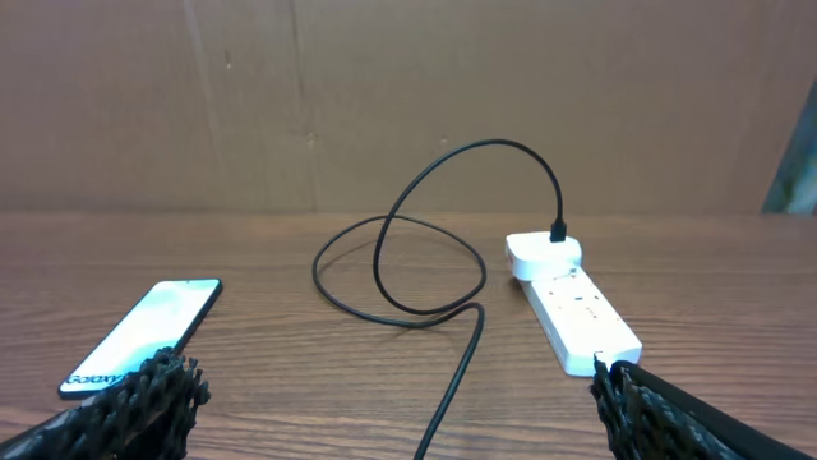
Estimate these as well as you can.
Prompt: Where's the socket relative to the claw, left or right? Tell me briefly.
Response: Easy: right.

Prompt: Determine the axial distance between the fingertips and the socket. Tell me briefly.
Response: 10 in ahead.

